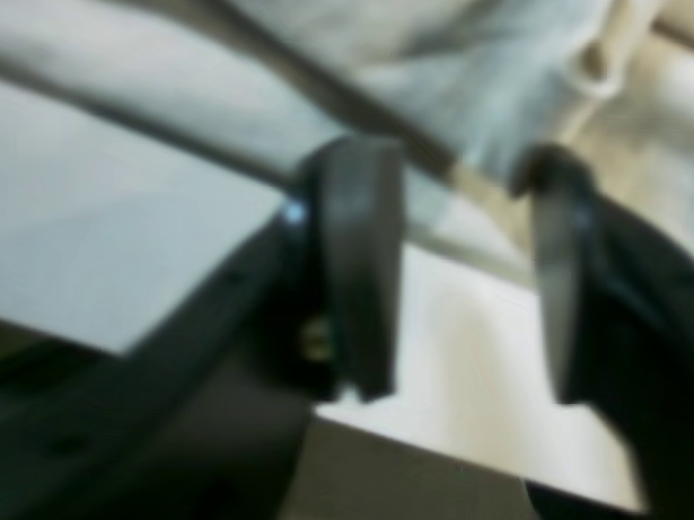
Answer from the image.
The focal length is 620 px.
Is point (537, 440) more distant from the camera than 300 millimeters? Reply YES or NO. NO
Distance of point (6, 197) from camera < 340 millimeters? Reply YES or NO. YES
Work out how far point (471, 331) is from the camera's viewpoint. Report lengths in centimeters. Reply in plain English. Relative to the camera, point (471, 331) sits at a depth of 15.8 centimeters.
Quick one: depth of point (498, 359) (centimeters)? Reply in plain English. Along the camera's viewing axis, point (498, 359) is 15.7 centimeters out.
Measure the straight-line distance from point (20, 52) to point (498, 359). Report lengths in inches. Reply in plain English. Taking depth into account, point (20, 52) and point (498, 359) are 5.0 inches apart.
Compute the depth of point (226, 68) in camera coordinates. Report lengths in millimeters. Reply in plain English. From the lens, point (226, 68) is about 136 millimeters away.
